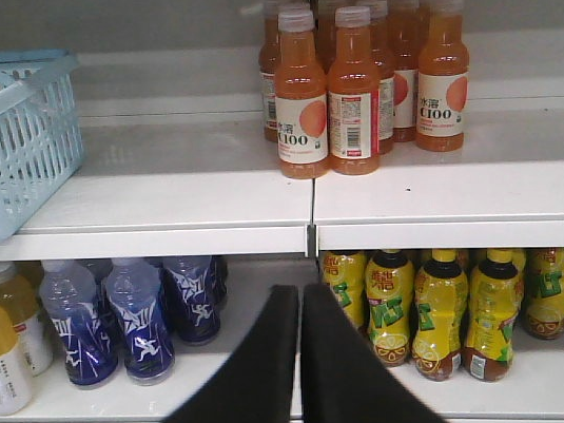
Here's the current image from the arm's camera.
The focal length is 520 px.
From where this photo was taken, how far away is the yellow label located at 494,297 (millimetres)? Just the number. 662
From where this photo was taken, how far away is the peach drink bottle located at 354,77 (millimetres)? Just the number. 604
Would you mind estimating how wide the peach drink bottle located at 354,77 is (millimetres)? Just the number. 58
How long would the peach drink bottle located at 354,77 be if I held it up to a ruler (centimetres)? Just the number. 19.7
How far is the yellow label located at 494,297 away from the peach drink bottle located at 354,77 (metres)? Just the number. 0.328
